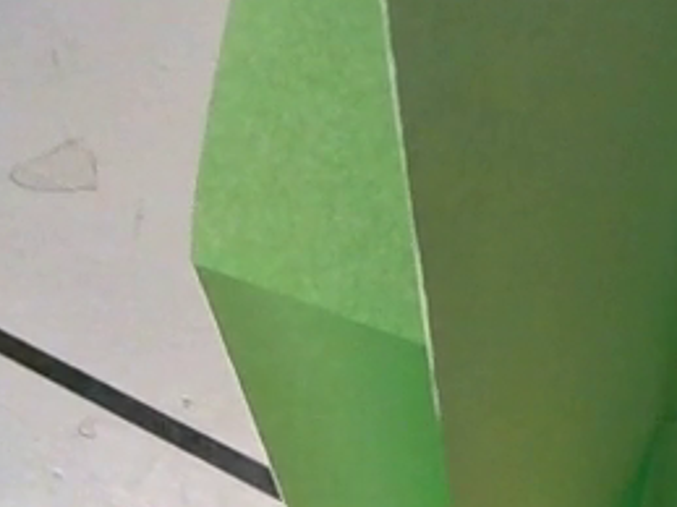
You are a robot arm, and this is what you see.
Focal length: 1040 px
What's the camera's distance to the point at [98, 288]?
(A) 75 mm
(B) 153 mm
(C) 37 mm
B
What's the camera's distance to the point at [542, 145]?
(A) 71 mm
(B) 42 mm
A
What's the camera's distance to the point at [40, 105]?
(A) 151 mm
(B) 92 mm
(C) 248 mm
A
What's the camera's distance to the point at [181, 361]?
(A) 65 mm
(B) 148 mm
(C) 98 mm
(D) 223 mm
B
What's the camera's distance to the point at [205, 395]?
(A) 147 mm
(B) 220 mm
A
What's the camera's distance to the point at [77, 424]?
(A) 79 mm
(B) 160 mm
B
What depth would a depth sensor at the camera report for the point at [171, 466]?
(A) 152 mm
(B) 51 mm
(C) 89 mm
A
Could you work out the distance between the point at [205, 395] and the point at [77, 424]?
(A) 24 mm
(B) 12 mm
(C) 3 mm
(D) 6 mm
A
